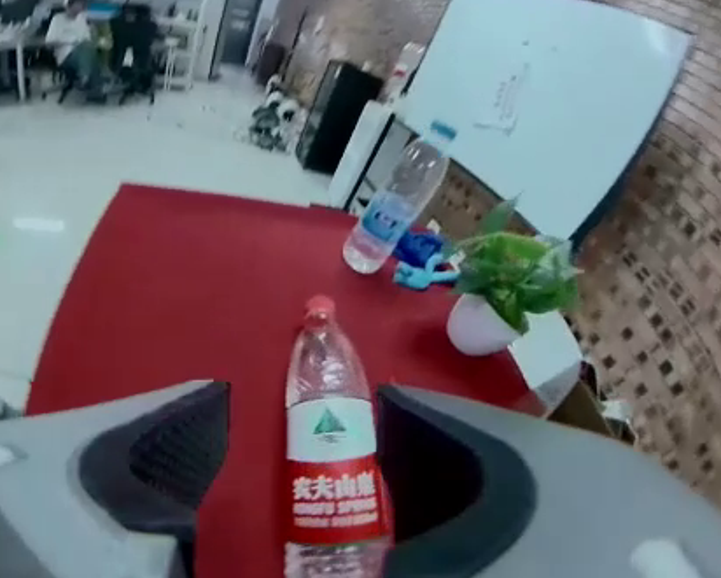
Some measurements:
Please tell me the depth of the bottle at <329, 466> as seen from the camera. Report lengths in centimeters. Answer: 15.7cm.
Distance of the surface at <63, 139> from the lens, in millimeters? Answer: 1093mm.
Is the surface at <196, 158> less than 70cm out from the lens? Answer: No.
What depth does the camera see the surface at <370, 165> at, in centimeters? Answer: 176.4cm.
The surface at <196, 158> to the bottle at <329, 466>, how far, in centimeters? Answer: 237.3cm.
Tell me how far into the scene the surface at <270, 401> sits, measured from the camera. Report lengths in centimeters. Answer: 21.8cm.
